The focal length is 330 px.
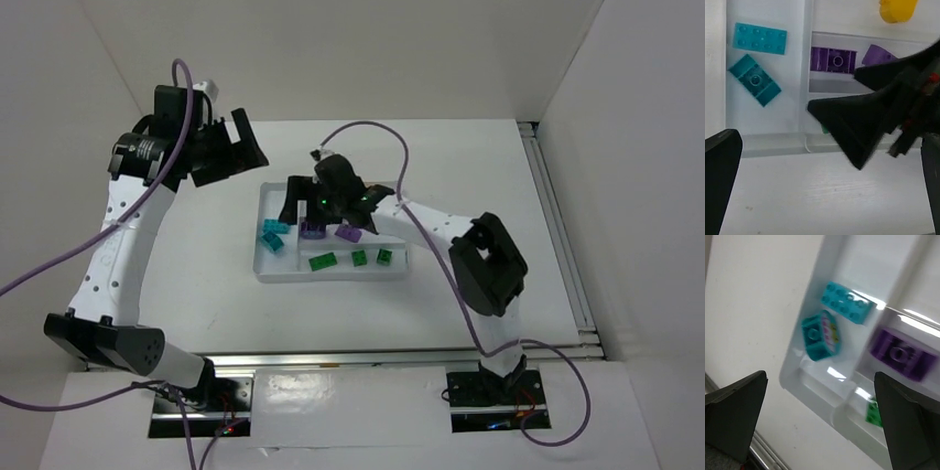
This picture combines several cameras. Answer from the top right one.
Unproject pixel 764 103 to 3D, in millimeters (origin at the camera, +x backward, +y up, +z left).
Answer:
(-427, 19, 73)

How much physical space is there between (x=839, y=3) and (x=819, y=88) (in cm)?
12.0

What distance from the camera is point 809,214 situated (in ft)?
1.639

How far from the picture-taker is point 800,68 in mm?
453

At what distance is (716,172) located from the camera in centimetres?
12.6

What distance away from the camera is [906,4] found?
44.9cm

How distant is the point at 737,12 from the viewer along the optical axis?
0.414 m

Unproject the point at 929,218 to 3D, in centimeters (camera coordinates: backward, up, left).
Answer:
(-57.4, -17.6, -18.7)

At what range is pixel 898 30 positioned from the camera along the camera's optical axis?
1.597ft

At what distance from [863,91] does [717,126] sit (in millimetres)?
206

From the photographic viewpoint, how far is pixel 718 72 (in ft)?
1.386

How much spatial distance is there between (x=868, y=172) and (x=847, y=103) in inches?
10.46

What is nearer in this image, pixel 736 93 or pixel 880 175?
pixel 736 93

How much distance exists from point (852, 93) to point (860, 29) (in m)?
0.093

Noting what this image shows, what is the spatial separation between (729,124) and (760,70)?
0.085 meters

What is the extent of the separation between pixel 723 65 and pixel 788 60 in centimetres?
8.4

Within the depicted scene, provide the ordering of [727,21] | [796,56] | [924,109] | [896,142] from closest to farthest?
1. [924,109]
2. [896,142]
3. [727,21]
4. [796,56]

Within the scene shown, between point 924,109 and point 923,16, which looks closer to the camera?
point 924,109

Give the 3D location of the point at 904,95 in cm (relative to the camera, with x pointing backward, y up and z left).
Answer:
(-22.8, 1.5, -5.7)

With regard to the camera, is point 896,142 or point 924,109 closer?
point 924,109

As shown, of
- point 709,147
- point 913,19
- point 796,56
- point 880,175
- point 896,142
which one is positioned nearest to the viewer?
point 709,147

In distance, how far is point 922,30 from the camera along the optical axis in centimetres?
50.0

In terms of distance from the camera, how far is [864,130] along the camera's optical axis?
0.276 m
